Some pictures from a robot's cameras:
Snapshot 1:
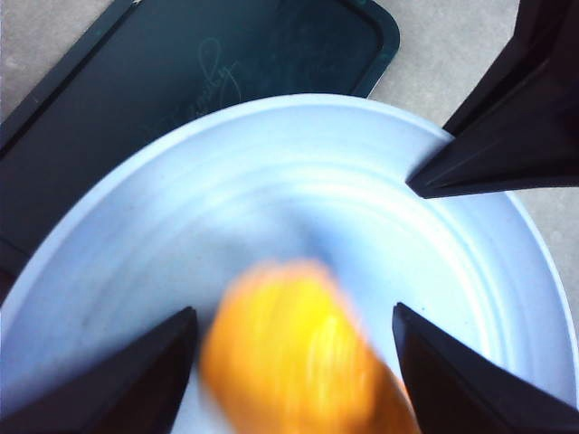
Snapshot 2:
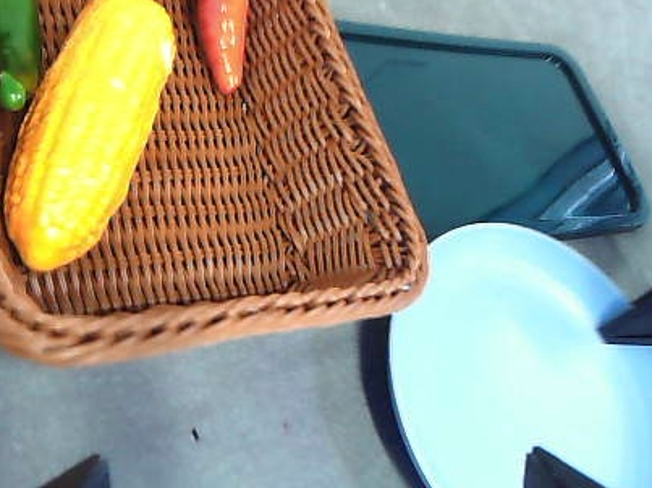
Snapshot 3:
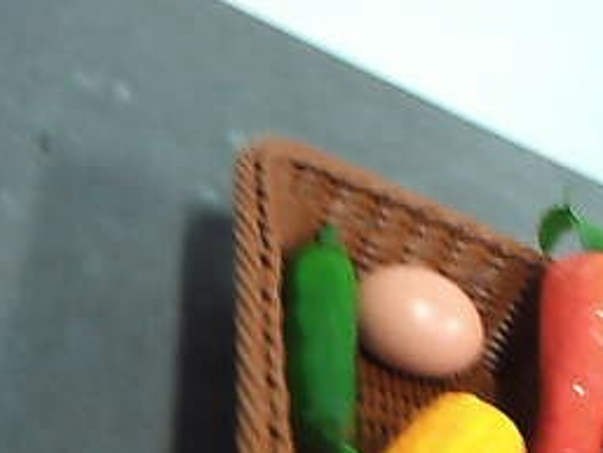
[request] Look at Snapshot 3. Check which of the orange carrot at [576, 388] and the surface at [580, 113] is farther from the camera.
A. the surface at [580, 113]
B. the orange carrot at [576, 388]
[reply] A.
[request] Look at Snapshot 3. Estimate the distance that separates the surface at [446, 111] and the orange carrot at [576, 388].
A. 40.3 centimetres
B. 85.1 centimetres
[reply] A.
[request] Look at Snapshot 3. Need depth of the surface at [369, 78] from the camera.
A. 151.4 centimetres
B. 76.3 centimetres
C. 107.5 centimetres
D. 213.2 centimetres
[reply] B.
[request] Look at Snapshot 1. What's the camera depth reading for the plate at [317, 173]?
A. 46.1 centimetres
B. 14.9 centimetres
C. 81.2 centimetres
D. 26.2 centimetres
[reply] B.
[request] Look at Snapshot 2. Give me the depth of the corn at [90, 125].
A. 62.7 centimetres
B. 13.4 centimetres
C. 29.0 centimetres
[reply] C.
